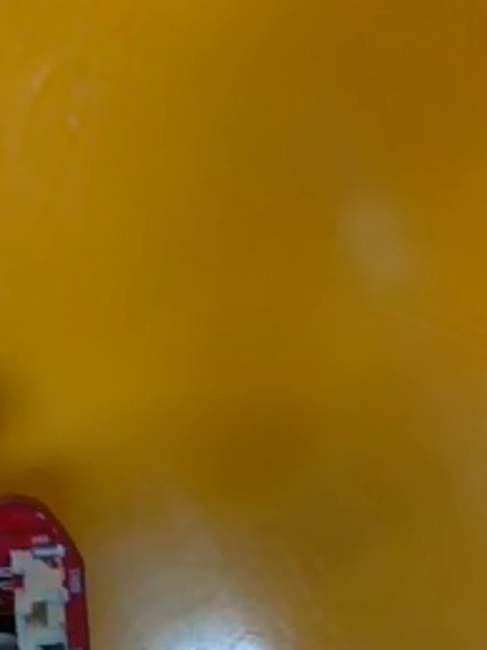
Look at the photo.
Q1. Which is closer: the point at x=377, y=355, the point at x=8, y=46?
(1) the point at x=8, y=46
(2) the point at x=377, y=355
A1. 1

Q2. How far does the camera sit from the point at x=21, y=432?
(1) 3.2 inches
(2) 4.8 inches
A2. 2

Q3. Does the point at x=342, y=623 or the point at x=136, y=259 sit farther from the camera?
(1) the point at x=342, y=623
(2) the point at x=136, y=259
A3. 1

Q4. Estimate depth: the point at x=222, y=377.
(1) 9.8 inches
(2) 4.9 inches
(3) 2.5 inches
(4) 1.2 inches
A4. 2

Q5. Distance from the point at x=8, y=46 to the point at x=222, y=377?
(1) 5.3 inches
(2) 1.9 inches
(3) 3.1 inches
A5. 2

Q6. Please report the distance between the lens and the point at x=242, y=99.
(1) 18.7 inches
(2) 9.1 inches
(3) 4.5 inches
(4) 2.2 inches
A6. 3

